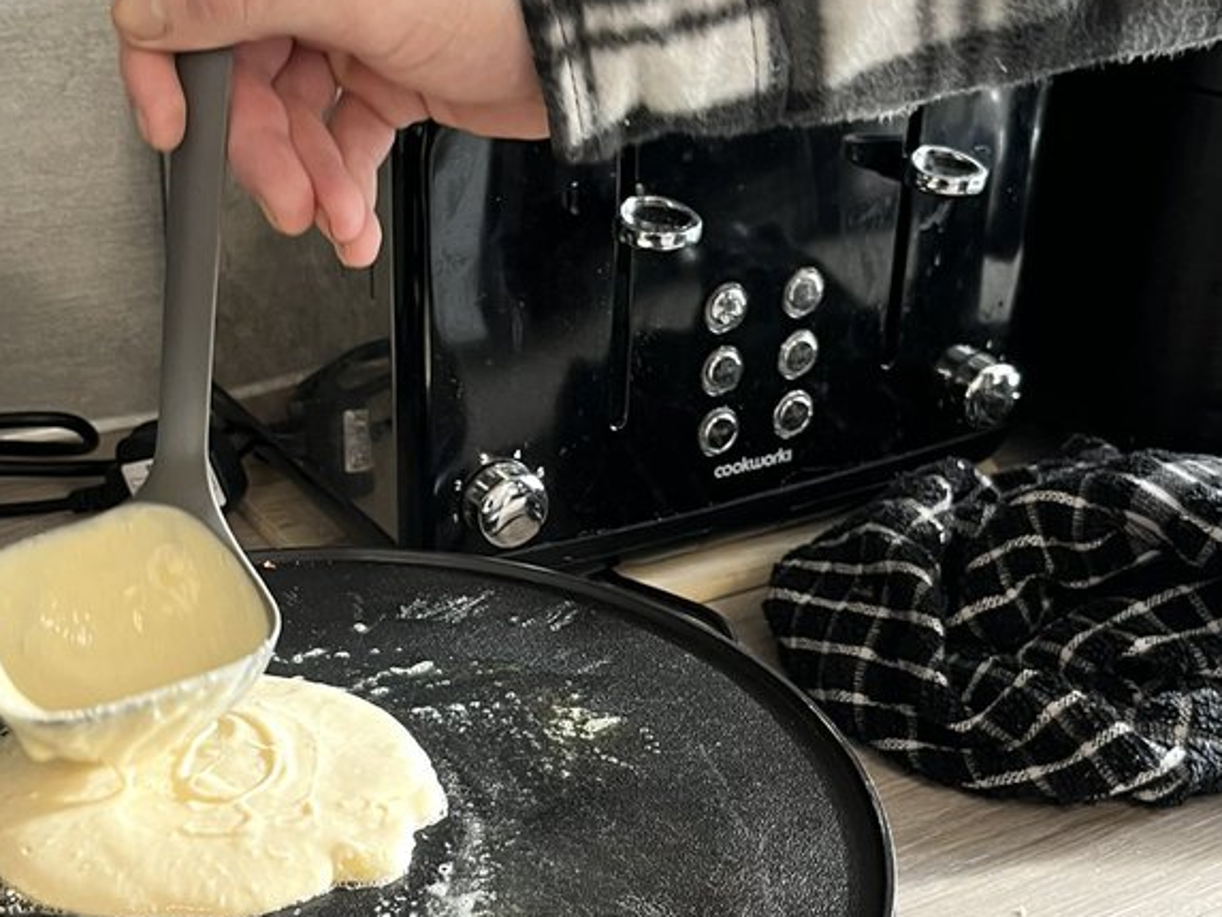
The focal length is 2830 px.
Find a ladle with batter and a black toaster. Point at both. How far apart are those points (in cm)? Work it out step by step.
Ladle with batter: at (173, 538), depth: about 75.8 cm
Black toaster: at (666, 329), depth: about 90.3 cm
Offset in the image plane: about 15.4 cm
Depth offset = 90.3 - 75.8 = 14.5 cm
Straight-line distance = sqrt(offset in the image plane^2 + depth offset^2) = sqrt(15.4^2 + 14.5^2) = 21.2 cm
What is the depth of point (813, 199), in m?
0.920
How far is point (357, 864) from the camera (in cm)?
70.1
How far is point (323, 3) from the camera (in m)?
0.726
